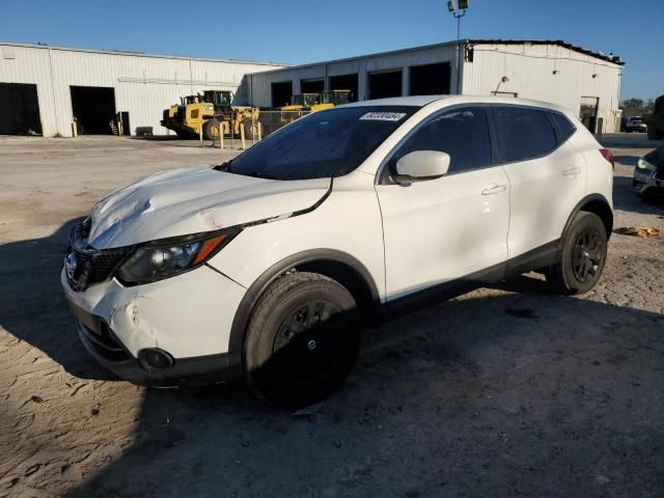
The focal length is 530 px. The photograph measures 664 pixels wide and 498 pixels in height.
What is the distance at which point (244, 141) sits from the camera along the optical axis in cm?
2712

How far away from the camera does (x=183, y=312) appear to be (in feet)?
7.91

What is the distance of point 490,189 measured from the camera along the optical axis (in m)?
3.56

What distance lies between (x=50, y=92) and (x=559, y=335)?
40468mm

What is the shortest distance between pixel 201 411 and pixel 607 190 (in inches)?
150

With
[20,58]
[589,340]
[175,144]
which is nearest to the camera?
[589,340]

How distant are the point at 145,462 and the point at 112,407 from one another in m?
0.60

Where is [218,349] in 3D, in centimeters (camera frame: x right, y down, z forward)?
(-54, 48, 251)

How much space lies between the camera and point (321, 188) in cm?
288

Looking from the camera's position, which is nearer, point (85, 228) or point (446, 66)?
point (85, 228)

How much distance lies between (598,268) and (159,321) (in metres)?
3.86

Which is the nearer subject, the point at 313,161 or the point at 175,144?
the point at 313,161

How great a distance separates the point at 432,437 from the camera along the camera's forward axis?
8.63 ft

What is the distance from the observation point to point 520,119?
13.3ft

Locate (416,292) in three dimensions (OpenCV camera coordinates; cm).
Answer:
(52, 26, 321)

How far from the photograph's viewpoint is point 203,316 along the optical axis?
244cm

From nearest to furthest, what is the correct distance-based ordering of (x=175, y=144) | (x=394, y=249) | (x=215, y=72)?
(x=394, y=249), (x=175, y=144), (x=215, y=72)

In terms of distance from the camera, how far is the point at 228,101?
111 feet

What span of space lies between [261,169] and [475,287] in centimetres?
167

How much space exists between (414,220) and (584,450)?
57.8 inches

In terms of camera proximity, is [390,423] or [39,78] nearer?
[390,423]

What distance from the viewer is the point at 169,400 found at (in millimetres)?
2994

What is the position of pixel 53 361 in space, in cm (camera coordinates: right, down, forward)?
(-183, 74, 346)
